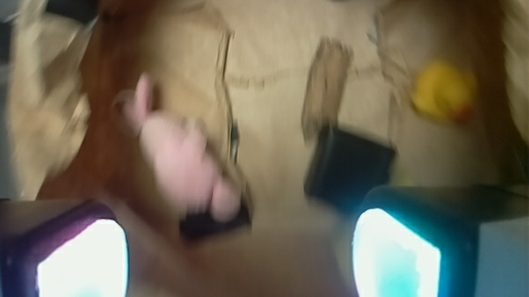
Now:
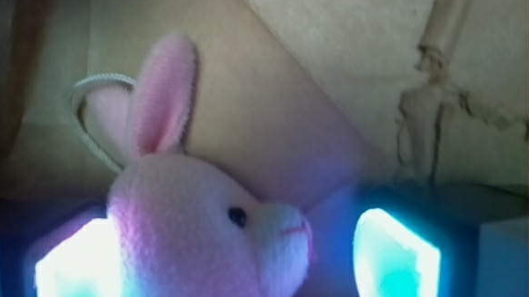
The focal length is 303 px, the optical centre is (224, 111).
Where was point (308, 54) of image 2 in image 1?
[182, 77]
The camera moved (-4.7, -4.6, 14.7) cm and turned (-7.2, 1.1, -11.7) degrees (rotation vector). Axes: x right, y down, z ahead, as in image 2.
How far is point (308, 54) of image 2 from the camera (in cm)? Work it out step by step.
Match in image 1: (182, 77)
Lens distortion: small
With the camera's turn undone = (182, 77) rotated by (7.2, -1.1, 11.7) degrees = (187, 29)
Shift in x = 187 - 308 = -121 px
Pixels from centre = 187 - 224 = -37 px
Depth = (focal length * move right - pixels from centre * move ahead) / shift = (303 * (-4.7) - (-37) * 14.7) / (-121) = (-1424.1 - (-543.9)) / (-121) = -880.2 / (-121) = 7.3 cm
